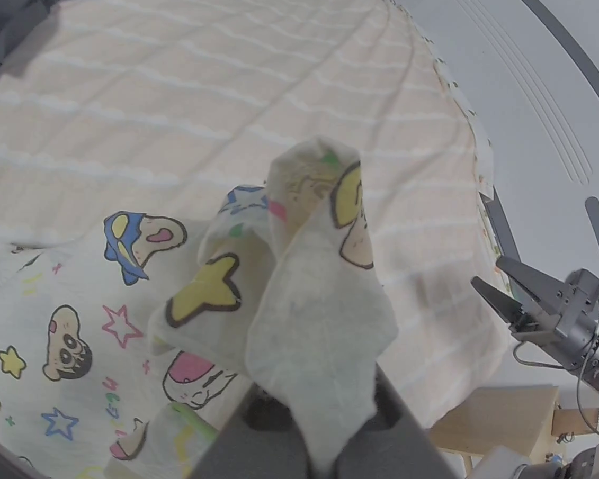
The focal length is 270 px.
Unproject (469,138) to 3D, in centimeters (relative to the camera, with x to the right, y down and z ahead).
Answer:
(37.5, -20.9, 50.6)

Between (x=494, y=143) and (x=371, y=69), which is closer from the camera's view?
(x=371, y=69)

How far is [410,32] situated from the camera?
573mm

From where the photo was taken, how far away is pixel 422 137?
47.7cm

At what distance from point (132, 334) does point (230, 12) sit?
549 millimetres

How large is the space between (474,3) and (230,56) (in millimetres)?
916

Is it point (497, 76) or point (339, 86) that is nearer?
point (339, 86)

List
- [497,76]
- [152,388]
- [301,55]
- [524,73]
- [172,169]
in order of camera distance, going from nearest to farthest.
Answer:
[152,388], [172,169], [301,55], [524,73], [497,76]

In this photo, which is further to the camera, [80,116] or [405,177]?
[405,177]

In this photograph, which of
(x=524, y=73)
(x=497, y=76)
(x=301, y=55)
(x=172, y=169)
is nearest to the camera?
(x=172, y=169)

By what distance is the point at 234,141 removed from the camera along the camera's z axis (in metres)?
0.343

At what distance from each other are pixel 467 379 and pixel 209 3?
2.861 feet

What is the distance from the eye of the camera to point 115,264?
0.779 ft

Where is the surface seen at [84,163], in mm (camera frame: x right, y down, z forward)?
(-233, -70, 246)

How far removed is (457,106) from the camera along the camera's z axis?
52.1 cm

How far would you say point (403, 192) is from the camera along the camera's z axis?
454 millimetres

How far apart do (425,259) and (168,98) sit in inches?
18.71

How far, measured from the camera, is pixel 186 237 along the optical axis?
0.276m

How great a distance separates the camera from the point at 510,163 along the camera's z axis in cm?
63.5

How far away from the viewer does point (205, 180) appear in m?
0.312

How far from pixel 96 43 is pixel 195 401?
0.456 meters

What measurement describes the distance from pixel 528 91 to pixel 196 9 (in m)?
0.877

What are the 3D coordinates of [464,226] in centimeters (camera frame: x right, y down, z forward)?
(34.5, -1.6, 51.9)
